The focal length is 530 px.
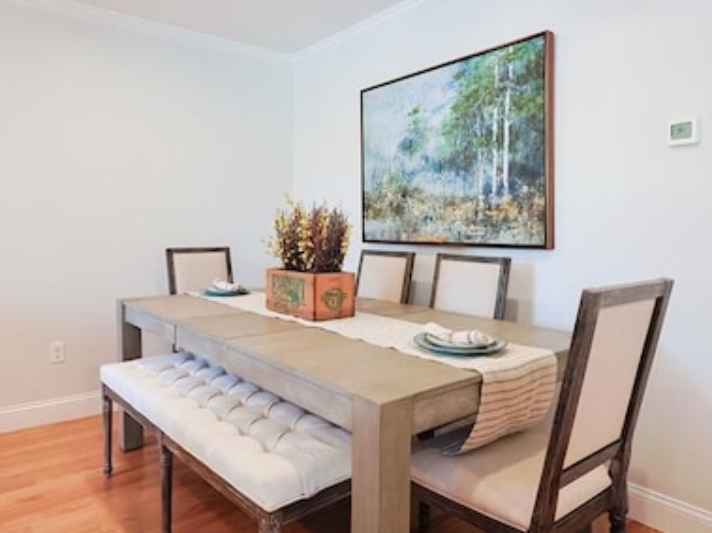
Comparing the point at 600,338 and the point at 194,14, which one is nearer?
the point at 600,338

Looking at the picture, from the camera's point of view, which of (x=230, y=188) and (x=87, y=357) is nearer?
(x=87, y=357)

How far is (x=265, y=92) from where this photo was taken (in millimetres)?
3789

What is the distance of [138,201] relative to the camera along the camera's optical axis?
3.23 metres

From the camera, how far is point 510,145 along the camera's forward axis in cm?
245

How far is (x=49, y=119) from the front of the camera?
288 centimetres

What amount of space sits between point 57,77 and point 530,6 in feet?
8.39

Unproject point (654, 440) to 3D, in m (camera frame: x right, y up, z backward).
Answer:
(1.14, -0.66, -2.10)

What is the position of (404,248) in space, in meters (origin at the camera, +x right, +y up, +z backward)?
(0.28, 0.11, -3.14)

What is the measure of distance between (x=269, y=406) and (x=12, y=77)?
236cm

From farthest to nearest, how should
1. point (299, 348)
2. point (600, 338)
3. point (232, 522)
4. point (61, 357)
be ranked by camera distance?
point (61, 357) → point (232, 522) → point (299, 348) → point (600, 338)

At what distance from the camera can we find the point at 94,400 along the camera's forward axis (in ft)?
10.3

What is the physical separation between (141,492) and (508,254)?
1954mm

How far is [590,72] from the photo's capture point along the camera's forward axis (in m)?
2.18

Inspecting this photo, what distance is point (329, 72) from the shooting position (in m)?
3.59

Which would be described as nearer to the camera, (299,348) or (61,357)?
(299,348)

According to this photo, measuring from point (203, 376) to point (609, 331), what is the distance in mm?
1556

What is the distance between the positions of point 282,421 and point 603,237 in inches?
57.9

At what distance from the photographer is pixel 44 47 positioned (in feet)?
9.26

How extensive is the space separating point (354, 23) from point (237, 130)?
42.7 inches

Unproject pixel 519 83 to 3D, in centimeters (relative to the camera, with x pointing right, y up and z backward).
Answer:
(74, 84, -239)

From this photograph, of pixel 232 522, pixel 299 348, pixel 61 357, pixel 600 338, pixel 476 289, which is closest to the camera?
pixel 600 338

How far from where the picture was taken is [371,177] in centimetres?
327
